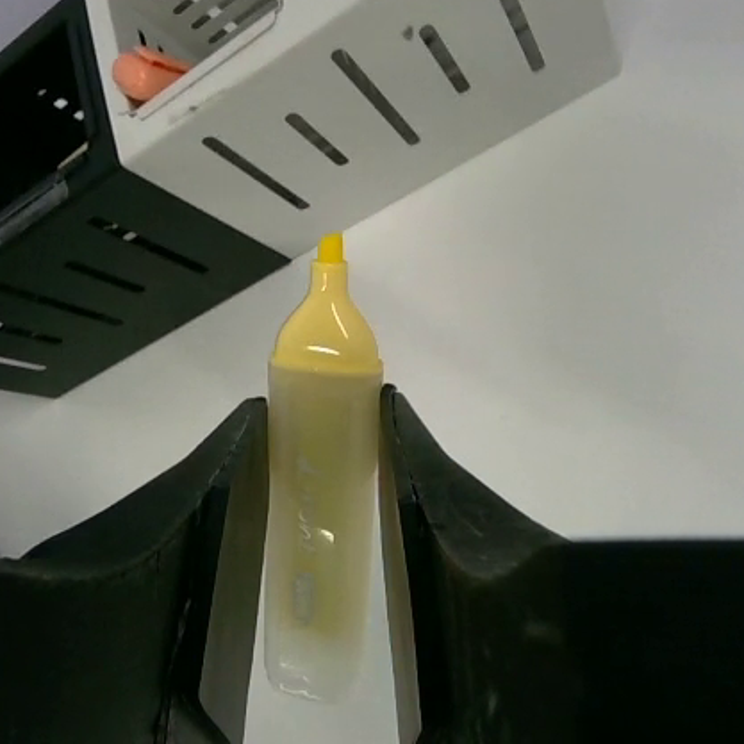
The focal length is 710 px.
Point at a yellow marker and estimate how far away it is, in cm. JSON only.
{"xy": [323, 361], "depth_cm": 13.5}
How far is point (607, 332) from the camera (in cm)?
29.8
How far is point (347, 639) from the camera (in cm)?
15.0
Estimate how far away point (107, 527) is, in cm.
8.2
